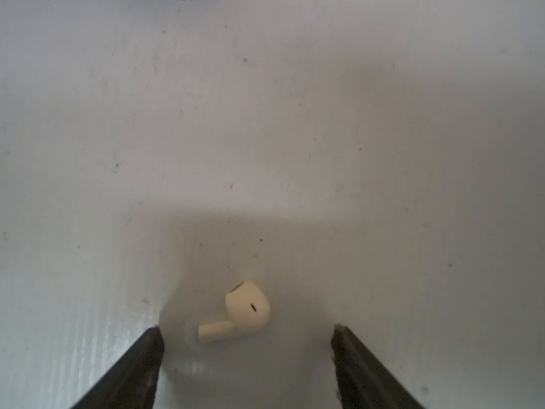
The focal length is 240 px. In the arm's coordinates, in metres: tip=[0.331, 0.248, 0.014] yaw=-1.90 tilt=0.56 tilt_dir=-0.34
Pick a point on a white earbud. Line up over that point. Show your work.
White earbud: at (249, 311)
Spot straight below the gripper: (245, 338)
Error right in the picture ≈ 0.001 m
Error up in the picture ≈ 0.011 m
Picture right, in the arm's axes = (cos(yaw), sin(yaw)) = (cos(-1.90), sin(-1.90)) = (-0.323, -0.946)
Picture up, in the arm's axes = (-sin(yaw), cos(yaw)) = (0.946, -0.323)
Move = error right · picture right + error up · picture up = 0.001 · (-0.323, -0.946) + 0.011 · (0.946, -0.323) = (0.010, -0.004) m
Target = tip + move = (0.331, 0.248) + (0.010, -0.004) = (0.341, 0.244) m
Distance to move = √(0.010² + (-0.004)²) = 0.011 m
Lined up to begin with (within 0.02 m)? 0.011 < 0.02, so yes
